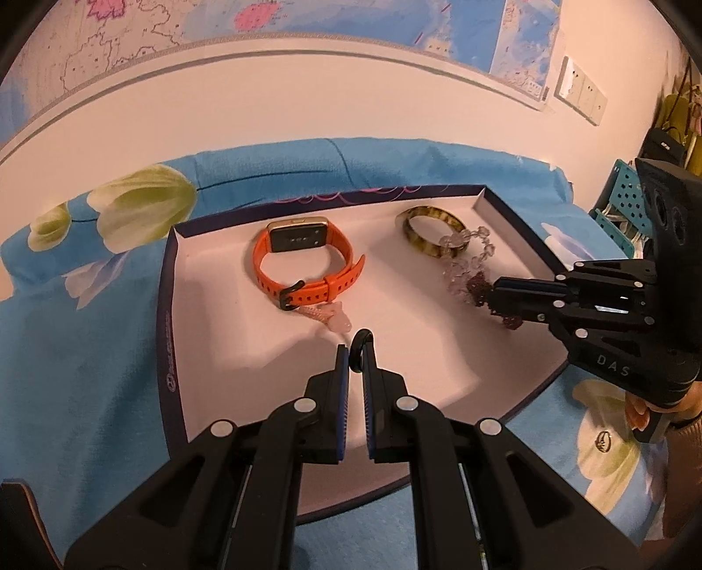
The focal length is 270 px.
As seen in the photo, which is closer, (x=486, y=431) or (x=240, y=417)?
(x=486, y=431)

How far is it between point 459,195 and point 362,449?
0.792 ft

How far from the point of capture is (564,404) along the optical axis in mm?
135

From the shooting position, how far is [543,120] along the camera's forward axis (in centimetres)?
31.1

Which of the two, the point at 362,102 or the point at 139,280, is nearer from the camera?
the point at 139,280

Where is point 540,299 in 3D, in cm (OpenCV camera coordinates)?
(11.5, 1.0, 13.6)

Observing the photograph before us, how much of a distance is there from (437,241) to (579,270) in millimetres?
119

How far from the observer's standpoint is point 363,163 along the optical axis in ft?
0.845

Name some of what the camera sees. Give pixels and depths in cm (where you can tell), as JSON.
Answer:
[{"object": "clear bead bracelet", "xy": [470, 254]}, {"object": "mottled green-brown bangle", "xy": [432, 234]}, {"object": "teal perforated rack", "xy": [623, 197]}, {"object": "dark red bead bracelet", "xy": [481, 291]}, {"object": "black ring", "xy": [362, 350]}, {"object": "orange watch", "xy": [303, 263], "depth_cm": 18.4}]

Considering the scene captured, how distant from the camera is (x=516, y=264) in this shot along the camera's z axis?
22.3 centimetres

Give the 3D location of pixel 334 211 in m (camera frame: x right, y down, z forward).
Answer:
(-0.014, -0.056, 0.205)

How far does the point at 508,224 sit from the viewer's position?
9.34 inches

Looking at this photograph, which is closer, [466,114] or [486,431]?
[486,431]

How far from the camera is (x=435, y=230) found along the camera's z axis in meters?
0.224

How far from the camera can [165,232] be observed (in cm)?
21.5

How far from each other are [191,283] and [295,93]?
19.0 cm

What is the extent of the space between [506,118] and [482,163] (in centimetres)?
9.1

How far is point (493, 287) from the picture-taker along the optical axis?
0.526 ft
